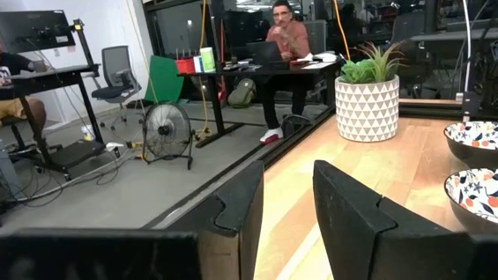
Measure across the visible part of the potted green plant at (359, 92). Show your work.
Physical size ~ 12.7 cm
Edges: (335, 92), (398, 92)
Apparent size = 398 - 335 = 63 px
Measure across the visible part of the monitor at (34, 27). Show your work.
Physical size ~ 33.9 cm
Edges: (34, 12), (36, 49)
Apparent size = sqrt((36 - 34)**2 + (49 - 12)**2) = 37 px
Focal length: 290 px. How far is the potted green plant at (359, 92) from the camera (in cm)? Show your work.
Depth = focal length * physical size / apparent size = 290 * 12.7 / 63 = 58.5 cm
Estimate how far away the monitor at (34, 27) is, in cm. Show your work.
Depth = focal length * physical size / apparent size = 290 * 33.9 / 37 = 265.7 cm
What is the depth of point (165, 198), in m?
2.054
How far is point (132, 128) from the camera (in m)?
3.691
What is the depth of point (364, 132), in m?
0.599
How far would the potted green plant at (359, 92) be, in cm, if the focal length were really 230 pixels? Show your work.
Depth = focal length * physical size / apparent size = 230 * 12.7 / 63 = 46.4 cm
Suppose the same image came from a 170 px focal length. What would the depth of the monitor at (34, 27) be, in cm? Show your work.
Depth = focal length * physical size / apparent size = 170 * 33.9 / 37 = 155.8 cm
